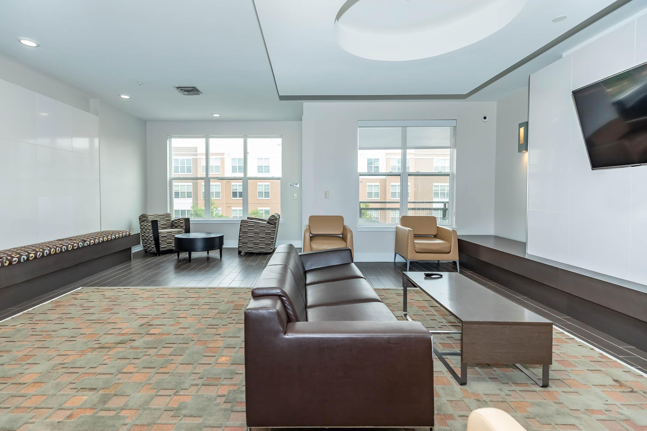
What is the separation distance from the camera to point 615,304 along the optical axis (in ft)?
9.04

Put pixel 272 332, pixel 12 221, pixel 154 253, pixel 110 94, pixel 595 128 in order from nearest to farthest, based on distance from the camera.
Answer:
pixel 272 332 → pixel 595 128 → pixel 12 221 → pixel 110 94 → pixel 154 253

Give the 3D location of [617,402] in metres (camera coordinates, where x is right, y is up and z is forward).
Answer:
(1.69, -1.08, 1.92)

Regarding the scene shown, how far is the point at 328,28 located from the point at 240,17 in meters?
0.86

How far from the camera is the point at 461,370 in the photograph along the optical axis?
209 cm

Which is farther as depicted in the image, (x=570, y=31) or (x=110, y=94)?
(x=110, y=94)

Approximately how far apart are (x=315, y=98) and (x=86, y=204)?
4.24 metres

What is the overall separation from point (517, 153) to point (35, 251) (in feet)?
22.3

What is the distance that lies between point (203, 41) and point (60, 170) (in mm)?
3209

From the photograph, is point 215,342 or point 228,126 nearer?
point 215,342

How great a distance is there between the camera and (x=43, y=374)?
2.18 m

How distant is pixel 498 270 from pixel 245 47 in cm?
432

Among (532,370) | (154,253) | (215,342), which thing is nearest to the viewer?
(532,370)

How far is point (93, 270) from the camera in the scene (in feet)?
16.4

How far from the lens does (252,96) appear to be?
5715mm

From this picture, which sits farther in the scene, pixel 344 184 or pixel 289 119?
pixel 289 119

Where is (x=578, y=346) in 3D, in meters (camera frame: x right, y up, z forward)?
(2.00, -1.03, 2.62)

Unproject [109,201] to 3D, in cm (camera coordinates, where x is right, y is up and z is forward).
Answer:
(-403, 27, 627)

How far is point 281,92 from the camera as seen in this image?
5477 mm

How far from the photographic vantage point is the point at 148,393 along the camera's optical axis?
1.98 meters

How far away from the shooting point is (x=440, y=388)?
2045 millimetres

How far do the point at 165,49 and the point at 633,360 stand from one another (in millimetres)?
5198

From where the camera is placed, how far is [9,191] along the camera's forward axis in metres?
4.13
